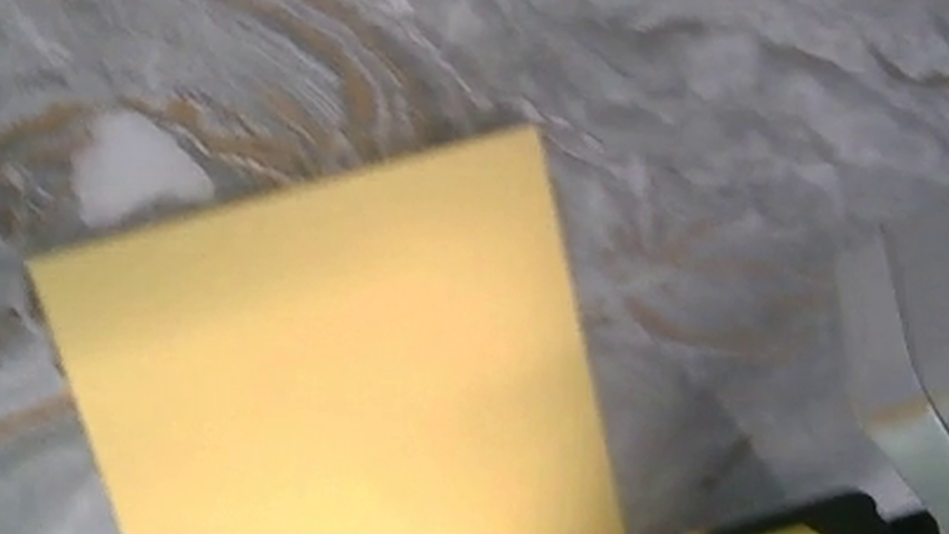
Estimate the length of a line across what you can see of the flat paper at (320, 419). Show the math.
Real size ≈ 9.8 cm
Edges: (102, 474), (586, 353)
Apparent size = √((586 - 102)² + (474 - 353)²) = 499 px
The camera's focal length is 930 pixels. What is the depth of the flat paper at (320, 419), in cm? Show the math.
Distance = focal length · real size / apparent size = 930 · 9.8 / 499 = 18.3 cm
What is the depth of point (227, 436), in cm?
16.1
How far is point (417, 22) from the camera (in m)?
0.177
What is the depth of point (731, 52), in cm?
21.8
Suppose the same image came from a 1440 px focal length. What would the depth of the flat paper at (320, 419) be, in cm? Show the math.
Distance = focal length · real size / apparent size = 1440 · 9.8 / 499 = 28.3 cm
